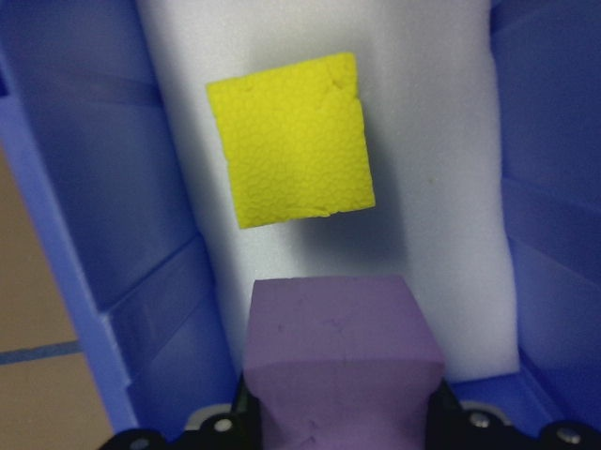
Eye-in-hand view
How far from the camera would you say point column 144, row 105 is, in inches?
7.8
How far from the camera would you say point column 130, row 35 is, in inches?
7.7
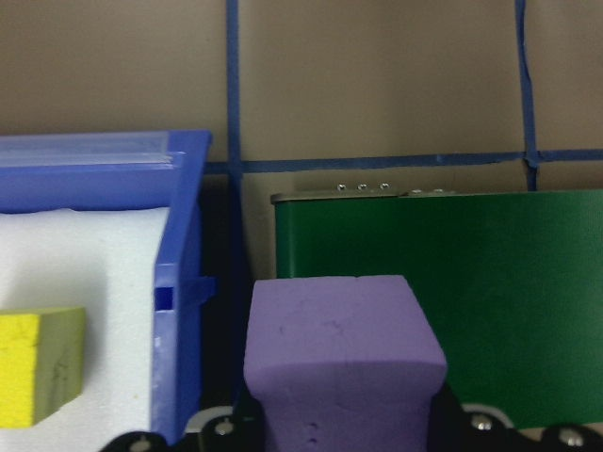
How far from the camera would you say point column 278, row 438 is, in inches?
5.0
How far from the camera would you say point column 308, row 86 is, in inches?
13.8
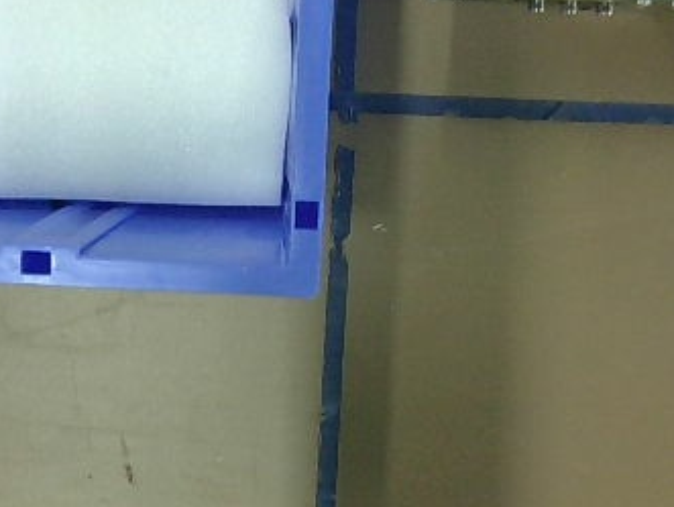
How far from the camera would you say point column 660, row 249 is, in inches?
18.7
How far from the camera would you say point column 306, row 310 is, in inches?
18.6
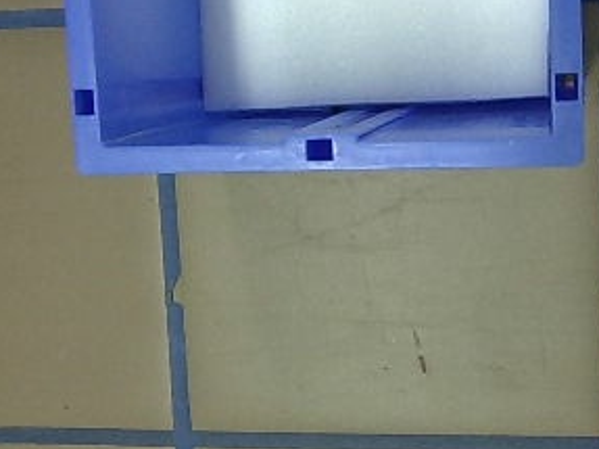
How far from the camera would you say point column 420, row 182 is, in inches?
19.7
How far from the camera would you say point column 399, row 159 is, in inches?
14.3
